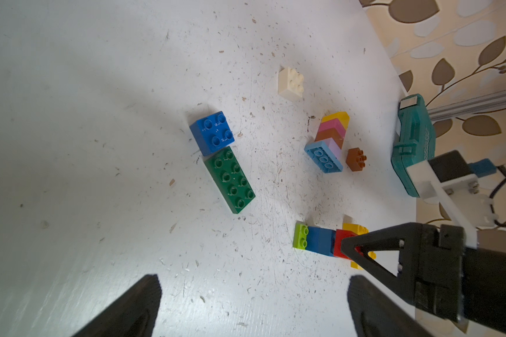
To widen the gap between the blue square brick at 320,238 and the green brick at 223,165 by nudging only the green brick at 223,165, which side of the green brick at 223,165 do you touch, left or right, in the camera's view? right
Once the picture is rotated 180 degrees, which would have the smaller top-origin y pixel value, the green brick at 223,165 or the blue square brick at 320,238? the blue square brick
As the camera sees it, are both 'the gripper isn't right of the blue square brick at 320,238' and 'the blue square brick at 320,238 isn't left of the gripper' true? yes
